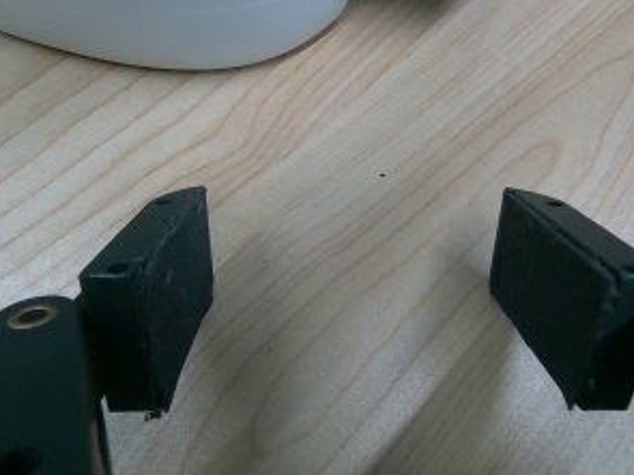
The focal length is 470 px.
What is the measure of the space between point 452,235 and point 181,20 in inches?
3.32

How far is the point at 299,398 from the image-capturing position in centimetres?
9.5

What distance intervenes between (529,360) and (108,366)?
8.2cm

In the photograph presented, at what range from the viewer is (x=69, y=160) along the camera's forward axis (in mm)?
119

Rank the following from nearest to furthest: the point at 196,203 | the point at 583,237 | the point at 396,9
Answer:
the point at 583,237 → the point at 196,203 → the point at 396,9

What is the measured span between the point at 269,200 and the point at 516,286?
0.196 ft

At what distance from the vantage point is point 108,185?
0.116 m

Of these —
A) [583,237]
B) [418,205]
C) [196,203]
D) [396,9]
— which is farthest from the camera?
[396,9]

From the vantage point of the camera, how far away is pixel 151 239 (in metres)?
0.073

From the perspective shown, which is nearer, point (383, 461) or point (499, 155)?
point (383, 461)

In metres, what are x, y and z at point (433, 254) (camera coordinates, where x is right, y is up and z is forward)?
(0.027, -0.004, 0.108)

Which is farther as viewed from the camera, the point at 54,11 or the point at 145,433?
the point at 54,11

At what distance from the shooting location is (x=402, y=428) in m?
0.092

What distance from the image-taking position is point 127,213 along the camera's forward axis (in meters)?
0.112

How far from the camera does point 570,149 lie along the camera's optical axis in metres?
0.122

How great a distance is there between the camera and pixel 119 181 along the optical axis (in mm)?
116

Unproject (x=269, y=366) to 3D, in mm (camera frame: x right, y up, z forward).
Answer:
(-10, -27, 97)

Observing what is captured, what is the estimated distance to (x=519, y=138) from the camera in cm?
12.3

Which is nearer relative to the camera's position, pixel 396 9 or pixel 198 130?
pixel 198 130

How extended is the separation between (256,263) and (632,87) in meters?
0.118

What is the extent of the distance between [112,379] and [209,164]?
0.063m

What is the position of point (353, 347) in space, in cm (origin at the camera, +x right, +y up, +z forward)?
(0.8, -2.3, 9.9)

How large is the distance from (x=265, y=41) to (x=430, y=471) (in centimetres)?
11.0
